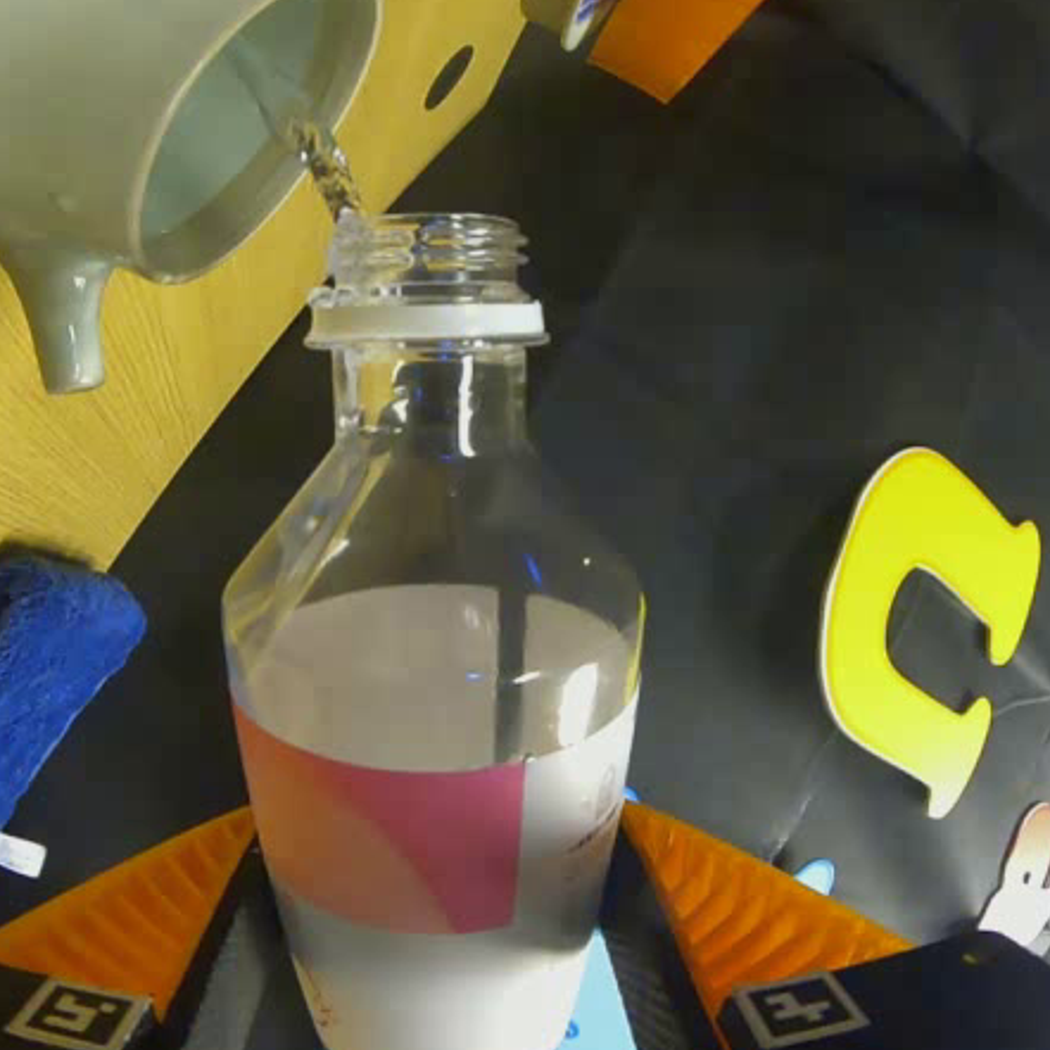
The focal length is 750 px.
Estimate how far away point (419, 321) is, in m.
0.09
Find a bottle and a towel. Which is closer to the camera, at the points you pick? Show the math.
Bottle: at (433, 597), depth ≈ 8.2 cm
Towel: at (41, 633), depth ≈ 30.1 cm
Depths: 8.2 < 30.1
Closer: bottle
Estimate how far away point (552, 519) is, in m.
0.09
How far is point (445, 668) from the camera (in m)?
0.08
